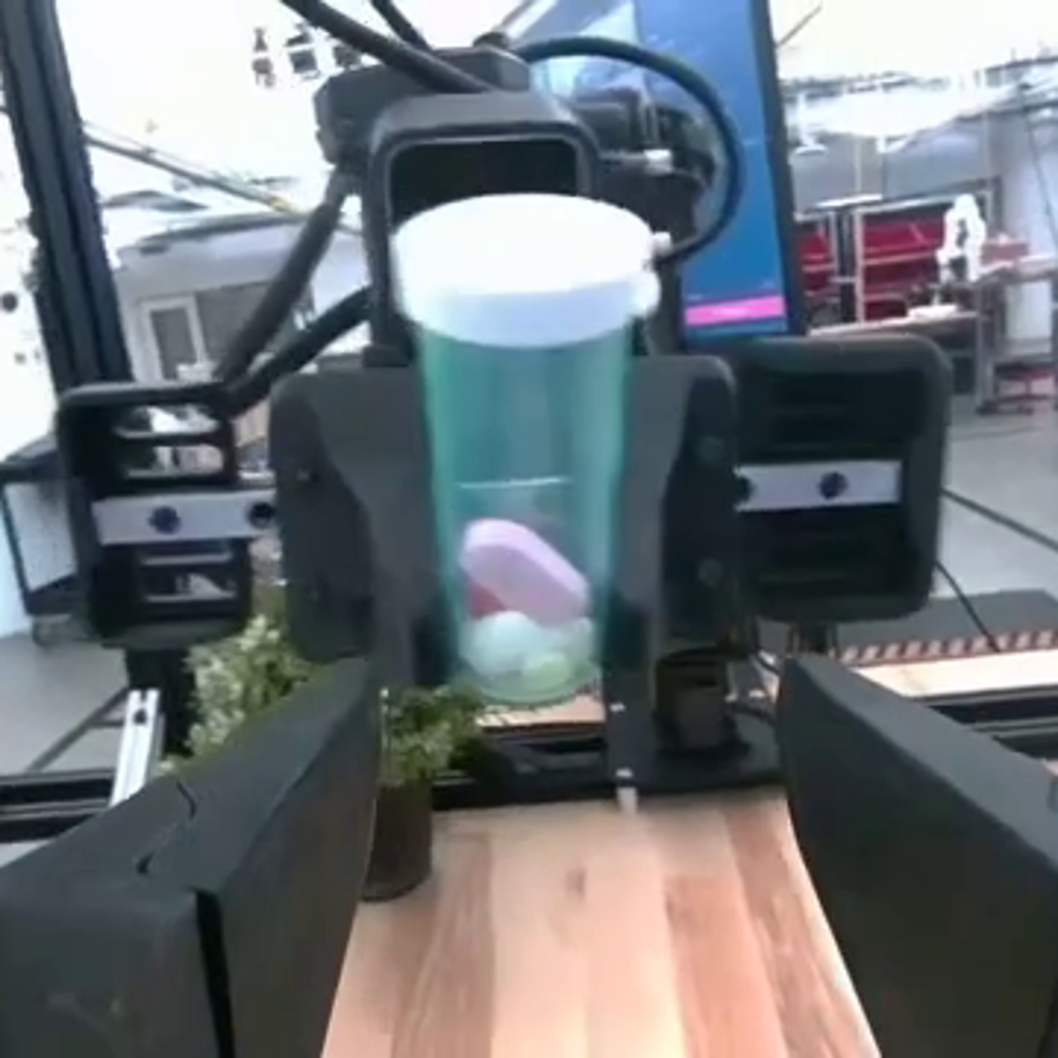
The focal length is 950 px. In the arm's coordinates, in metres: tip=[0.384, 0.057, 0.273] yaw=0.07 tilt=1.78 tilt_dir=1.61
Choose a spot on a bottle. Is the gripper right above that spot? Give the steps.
Bottle: pixel (530, 504)
Going straight down, the gripper lands at: (586, 693)
Offset right in the picture ~ -0.003 m
Offset up in the picture ~ 0.015 m
Picture right, in the arm's axes = (cos(yaw), sin(yaw)) = (cos(0.07), sin(0.07)) = (0.998, 0.070)
Picture up, in the arm's axes = (-sin(yaw), cos(yaw)) = (-0.070, 0.998)
Move = offset right * picture right + offset up * picture up = -0.003 * (0.998, 0.070) + 0.015 * (-0.070, 0.998) = (-0.004, 0.015) m
Goal = tip + move = (0.384, 0.057) + (-0.004, 0.015) = (0.380, 0.072) m
Length of the move = sqrt((-0.004)**2 + 0.015**2) = 0.016 m
Lined up (within 0.02 m)? 0.016 < 0.02, so yes
